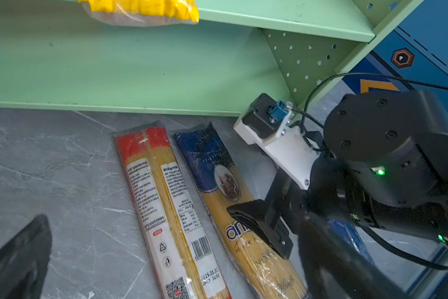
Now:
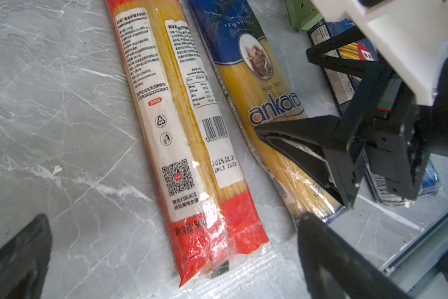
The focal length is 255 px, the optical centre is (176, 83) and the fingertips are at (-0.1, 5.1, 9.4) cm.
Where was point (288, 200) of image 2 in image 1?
out of view
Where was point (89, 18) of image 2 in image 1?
[107, 165]
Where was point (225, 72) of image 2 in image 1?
[207, 197]
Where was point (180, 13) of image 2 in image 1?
[171, 156]
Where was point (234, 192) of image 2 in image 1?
out of view
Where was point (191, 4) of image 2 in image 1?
[178, 146]
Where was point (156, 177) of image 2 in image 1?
[161, 293]
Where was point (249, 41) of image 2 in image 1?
[221, 171]
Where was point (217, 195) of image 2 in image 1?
out of view
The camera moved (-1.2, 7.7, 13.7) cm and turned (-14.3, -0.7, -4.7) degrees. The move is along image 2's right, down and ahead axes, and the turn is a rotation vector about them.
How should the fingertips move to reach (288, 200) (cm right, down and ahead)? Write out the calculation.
Same point in image 1: out of view, so can't triangulate
Estimated depth: about 24.8 cm
Right of the camera: about 11.0 cm
Down from the camera: about 10.7 cm
From the fingertips = (right, down, depth) - fingertips = (11.0, 10.7, 24.8) - (-0.1, 5.1, 9.4) = (11.1, 5.6, 15.4) cm
Between the fingers? no
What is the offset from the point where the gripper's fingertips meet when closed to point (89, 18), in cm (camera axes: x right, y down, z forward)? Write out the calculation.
Same point in image 1: (107, 165)
Lens distortion: small, but non-square pixels can throw off triangulation
Estimated depth: about 28.1 cm
Right of the camera: about -9.6 cm
Down from the camera: about -6.7 cm
From the fingertips = (right, down, depth) - fingertips = (-9.6, -6.7, 28.1) - (-0.1, 5.1, 9.4) = (-9.5, -11.8, 18.7) cm
Between the fingers? no
